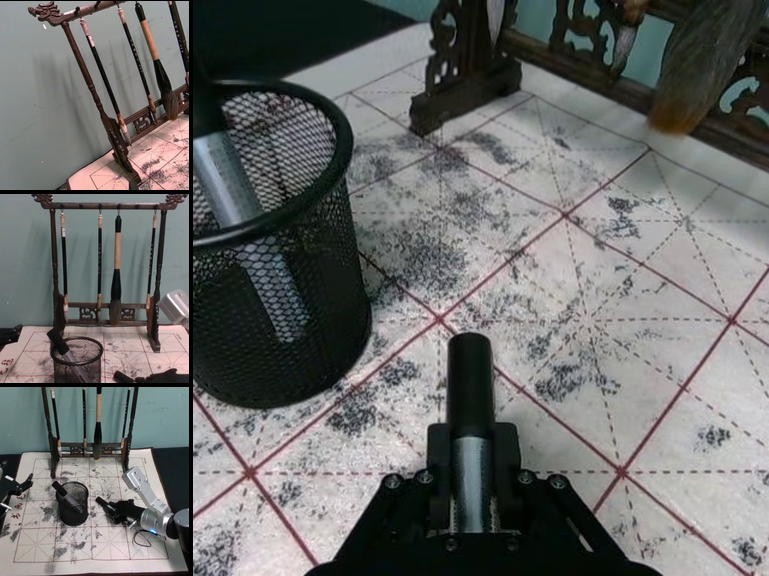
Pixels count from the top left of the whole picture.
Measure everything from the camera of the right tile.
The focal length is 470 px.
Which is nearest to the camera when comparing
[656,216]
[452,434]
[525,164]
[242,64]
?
[452,434]

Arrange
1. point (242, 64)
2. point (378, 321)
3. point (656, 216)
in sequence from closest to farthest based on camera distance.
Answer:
point (378, 321), point (656, 216), point (242, 64)

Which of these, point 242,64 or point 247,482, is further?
point 242,64

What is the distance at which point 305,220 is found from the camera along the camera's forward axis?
13.3 cm

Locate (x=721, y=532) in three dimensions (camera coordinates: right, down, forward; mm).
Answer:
(84, 85, 169)

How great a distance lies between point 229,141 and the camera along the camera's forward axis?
0.156 meters

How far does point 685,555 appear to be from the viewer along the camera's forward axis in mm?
163

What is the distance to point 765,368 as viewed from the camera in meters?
0.215

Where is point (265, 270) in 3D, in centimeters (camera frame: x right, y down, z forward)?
(-6.2, -0.5, 13.3)

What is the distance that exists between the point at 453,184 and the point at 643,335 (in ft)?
0.453

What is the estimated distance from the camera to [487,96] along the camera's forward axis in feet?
1.119

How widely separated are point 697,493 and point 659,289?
9.8cm

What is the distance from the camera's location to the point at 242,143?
17.8 cm

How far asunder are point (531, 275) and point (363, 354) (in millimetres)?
92

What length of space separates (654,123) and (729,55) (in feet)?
0.137

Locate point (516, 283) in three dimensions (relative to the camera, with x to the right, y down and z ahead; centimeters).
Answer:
(1.7, -0.2, 23.6)

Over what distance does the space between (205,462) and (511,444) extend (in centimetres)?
11.4

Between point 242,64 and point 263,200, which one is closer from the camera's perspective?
point 263,200

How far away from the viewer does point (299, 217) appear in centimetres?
12.5

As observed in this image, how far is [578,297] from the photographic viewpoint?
0.764 feet

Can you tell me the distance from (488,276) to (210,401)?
136 mm

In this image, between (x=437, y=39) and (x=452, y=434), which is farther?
(x=437, y=39)

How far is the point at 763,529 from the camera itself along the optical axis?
17.1 centimetres
